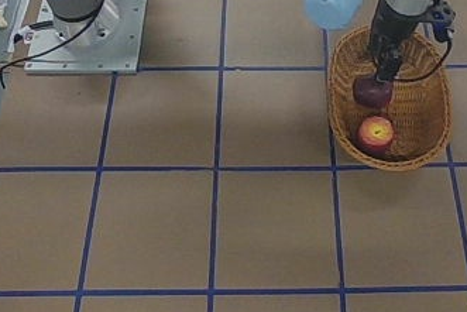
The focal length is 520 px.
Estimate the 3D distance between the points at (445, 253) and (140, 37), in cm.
79.9
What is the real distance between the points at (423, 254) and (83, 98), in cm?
77.5
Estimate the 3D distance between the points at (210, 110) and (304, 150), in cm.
21.9
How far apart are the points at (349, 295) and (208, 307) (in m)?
0.254
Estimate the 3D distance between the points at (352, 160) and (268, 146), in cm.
17.3
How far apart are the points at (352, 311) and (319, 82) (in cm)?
47.1
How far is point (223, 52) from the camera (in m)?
1.201
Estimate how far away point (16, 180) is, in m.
1.050
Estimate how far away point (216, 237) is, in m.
0.991
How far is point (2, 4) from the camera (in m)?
2.271
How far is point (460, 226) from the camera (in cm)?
99.9
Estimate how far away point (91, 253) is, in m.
0.979
